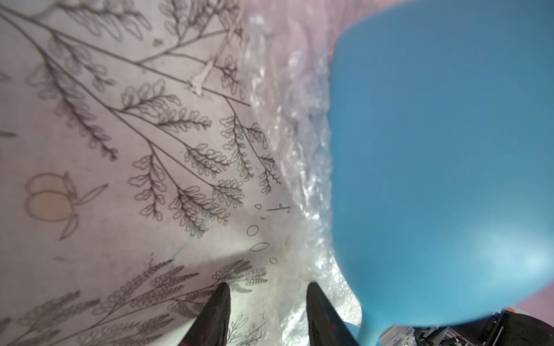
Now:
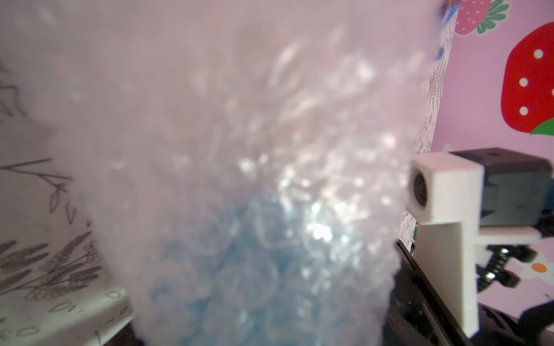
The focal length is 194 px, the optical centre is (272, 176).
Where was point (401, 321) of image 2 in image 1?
moved
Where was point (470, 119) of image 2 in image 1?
out of view
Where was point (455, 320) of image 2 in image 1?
out of view
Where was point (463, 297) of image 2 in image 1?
out of view
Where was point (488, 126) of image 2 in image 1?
out of view
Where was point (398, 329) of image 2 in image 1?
moved
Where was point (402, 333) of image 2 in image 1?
moved
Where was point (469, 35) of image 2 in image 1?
out of view
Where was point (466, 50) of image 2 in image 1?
out of view
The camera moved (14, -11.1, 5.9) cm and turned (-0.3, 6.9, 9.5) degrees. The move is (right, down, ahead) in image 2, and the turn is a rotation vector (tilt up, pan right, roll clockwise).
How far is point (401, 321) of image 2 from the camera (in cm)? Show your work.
Same point in image 1: it moved, so can't triangulate
Depth ≈ 6.9 cm
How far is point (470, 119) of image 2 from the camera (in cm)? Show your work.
Same point in image 1: out of view, so can't triangulate
Depth ≈ 42.1 cm
